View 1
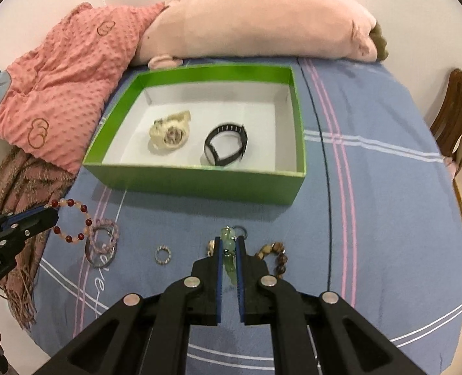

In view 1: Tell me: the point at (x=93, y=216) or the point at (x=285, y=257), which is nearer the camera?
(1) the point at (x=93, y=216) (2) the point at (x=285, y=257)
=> 2
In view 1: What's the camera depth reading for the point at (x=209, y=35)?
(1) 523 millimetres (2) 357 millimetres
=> 2
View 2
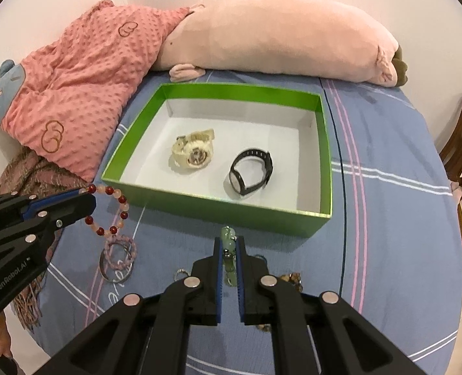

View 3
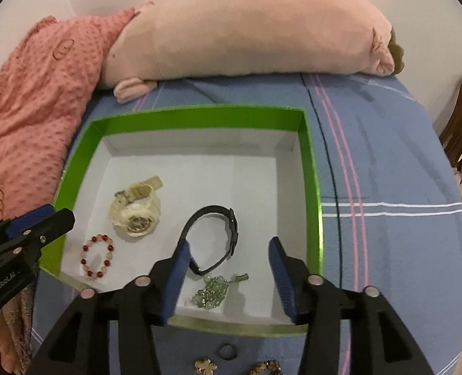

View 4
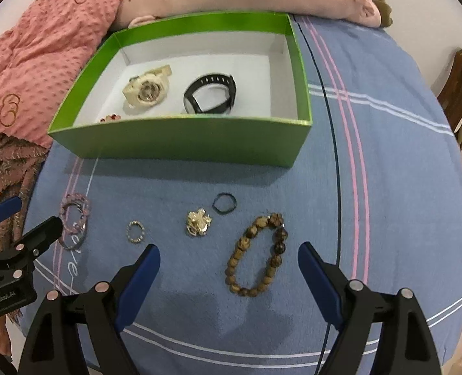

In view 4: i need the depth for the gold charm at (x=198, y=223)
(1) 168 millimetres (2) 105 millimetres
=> 1
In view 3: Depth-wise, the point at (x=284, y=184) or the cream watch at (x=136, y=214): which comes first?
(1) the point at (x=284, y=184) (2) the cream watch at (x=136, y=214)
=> 2
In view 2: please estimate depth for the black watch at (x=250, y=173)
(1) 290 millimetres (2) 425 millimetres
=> 1
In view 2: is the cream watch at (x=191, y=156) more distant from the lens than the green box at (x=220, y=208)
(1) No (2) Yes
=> 2
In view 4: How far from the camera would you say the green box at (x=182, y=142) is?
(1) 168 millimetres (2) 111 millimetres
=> 1
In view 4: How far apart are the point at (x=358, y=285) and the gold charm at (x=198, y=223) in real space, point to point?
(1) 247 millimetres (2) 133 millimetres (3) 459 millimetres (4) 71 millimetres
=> 2
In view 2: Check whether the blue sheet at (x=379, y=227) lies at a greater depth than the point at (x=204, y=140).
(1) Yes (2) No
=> 2
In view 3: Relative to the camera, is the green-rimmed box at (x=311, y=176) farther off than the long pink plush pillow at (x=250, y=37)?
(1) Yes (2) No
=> 2
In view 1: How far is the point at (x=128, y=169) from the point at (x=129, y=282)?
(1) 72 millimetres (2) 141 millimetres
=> 2
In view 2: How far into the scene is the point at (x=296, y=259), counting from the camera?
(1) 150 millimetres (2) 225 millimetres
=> 2
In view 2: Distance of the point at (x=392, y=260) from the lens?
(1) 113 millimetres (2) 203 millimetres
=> 2
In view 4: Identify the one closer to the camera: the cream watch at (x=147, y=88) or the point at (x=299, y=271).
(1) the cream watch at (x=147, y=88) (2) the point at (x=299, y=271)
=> 2
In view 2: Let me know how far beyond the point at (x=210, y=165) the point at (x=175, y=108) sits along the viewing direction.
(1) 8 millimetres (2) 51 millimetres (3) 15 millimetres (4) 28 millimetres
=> 2
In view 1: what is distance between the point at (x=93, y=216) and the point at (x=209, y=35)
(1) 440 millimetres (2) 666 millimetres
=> 1
